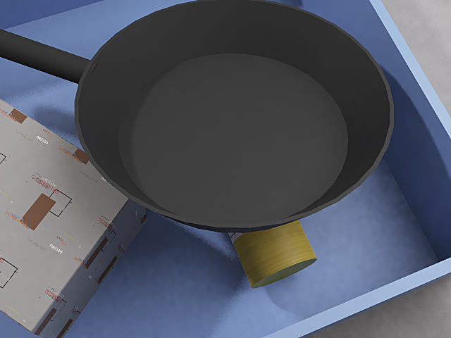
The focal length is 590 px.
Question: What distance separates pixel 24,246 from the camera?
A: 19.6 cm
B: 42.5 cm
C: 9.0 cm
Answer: B

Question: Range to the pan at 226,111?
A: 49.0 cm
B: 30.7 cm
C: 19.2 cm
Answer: A

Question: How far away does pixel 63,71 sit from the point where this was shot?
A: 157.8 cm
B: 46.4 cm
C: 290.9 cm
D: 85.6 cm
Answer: B

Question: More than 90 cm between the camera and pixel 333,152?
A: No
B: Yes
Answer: A

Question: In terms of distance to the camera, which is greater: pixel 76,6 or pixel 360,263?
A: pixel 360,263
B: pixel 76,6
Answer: B

